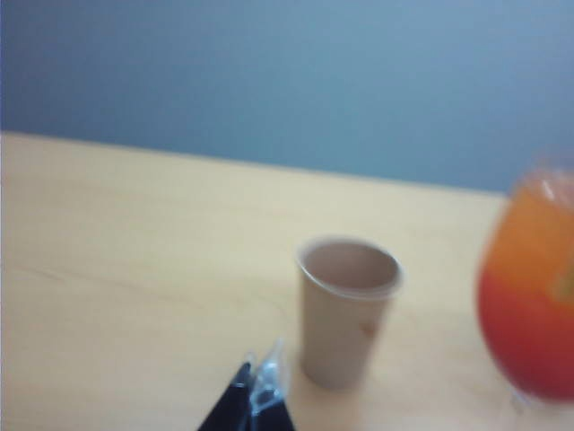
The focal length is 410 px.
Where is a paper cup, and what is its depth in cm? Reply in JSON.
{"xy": [348, 311], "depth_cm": 26.1}
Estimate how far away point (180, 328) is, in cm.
34.6
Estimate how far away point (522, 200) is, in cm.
16.9
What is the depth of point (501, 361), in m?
0.189
